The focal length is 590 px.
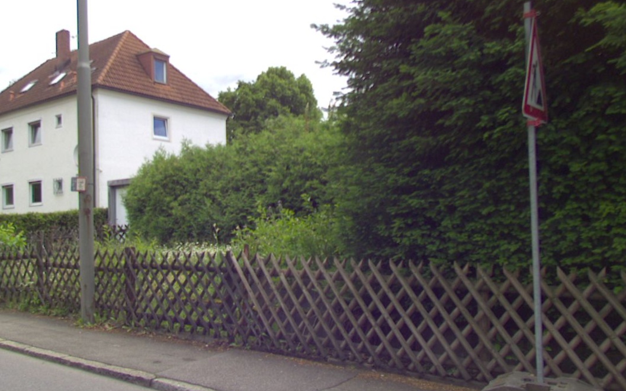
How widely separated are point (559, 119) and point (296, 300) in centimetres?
291

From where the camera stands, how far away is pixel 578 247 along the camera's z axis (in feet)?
16.6

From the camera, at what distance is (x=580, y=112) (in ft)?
16.4

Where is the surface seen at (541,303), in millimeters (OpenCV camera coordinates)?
(1786, 844, 5047)

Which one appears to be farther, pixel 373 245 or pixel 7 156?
pixel 7 156

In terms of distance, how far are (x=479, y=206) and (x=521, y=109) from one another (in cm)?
85

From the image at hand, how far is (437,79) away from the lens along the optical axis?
5013mm

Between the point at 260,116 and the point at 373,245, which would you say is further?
the point at 260,116

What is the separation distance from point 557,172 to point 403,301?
5.50 ft

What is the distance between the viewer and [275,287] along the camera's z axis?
679cm

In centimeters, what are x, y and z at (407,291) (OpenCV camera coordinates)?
(90, 92, 602)

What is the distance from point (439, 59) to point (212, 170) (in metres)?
8.02

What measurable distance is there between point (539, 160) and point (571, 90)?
555 millimetres

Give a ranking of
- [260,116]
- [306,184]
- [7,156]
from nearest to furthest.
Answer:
[306,184] → [7,156] → [260,116]

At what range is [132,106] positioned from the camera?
25.9 metres

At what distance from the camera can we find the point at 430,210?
5.75m

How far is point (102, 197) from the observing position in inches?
949

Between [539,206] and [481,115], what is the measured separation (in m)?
0.88

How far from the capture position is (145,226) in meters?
13.5

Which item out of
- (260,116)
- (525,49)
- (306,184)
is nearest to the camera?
(525,49)

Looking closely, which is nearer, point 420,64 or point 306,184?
point 420,64

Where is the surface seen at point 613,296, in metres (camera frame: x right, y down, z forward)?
(2.23, 0.75, 4.88)

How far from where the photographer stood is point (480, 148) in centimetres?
539
